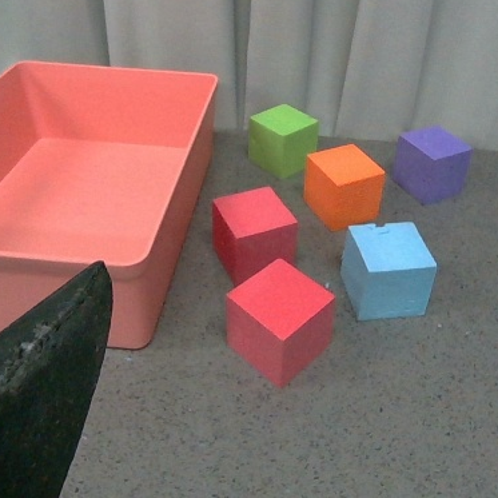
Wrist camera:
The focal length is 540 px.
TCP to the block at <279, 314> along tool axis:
8 in
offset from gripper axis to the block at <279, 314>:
0 in to the left; 8 in down
